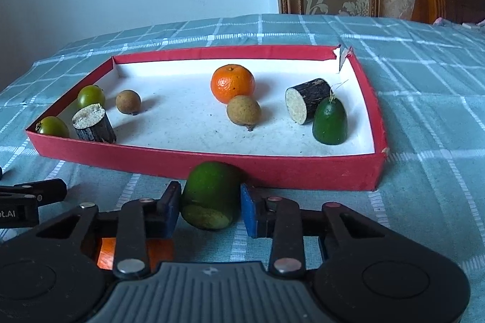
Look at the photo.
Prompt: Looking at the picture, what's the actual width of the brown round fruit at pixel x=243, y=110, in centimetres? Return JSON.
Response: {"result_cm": 3.0}

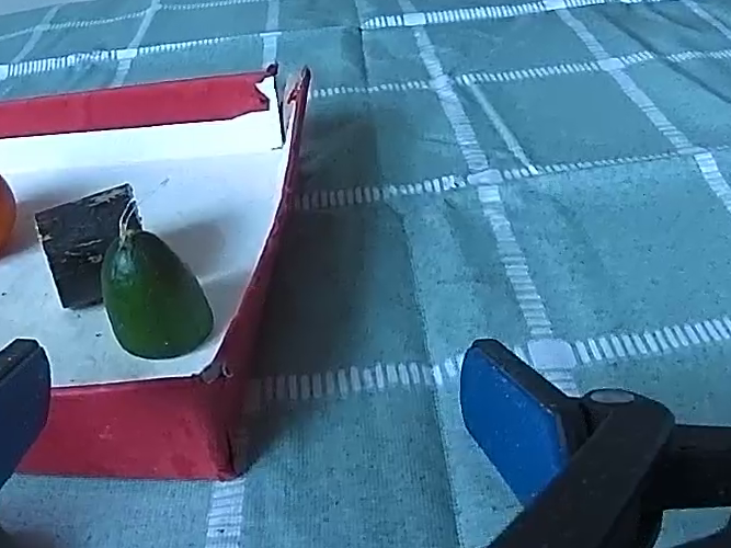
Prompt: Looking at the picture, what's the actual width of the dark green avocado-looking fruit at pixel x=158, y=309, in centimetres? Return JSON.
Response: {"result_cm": 3.8}

